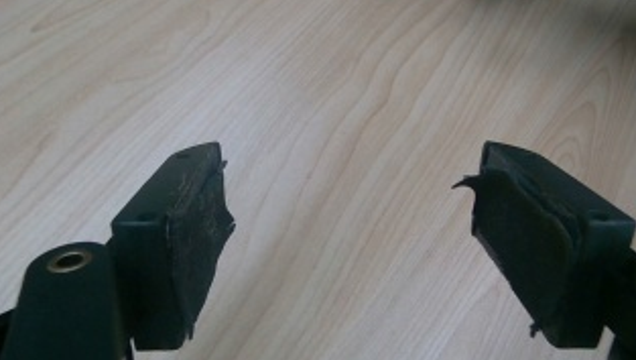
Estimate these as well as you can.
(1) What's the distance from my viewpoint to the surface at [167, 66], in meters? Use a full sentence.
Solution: Looking through the camera, the surface at [167, 66] is about 0.262 m away.
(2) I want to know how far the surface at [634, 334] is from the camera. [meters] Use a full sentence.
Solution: The distance from the camera to the surface at [634, 334] is 0.067 m.
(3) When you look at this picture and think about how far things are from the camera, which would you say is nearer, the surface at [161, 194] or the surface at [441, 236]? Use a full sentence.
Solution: Between the surface at [161, 194] and the surface at [441, 236], the one that comes first in depth is the surface at [161, 194].
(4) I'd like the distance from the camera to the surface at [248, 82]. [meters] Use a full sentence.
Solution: The image puts the surface at [248, 82] at a depth of 0.265 m.
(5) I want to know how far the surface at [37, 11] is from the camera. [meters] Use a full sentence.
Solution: The z-distance from the camera to the surface at [37, 11] is 0.267 m.
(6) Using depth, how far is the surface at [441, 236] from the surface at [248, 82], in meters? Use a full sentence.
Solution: A straight line from the surface at [441, 236] to the surface at [248, 82] would be 0.143 m long.
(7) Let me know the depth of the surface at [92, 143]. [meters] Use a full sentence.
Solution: From the lens, the surface at [92, 143] is about 0.232 m away.
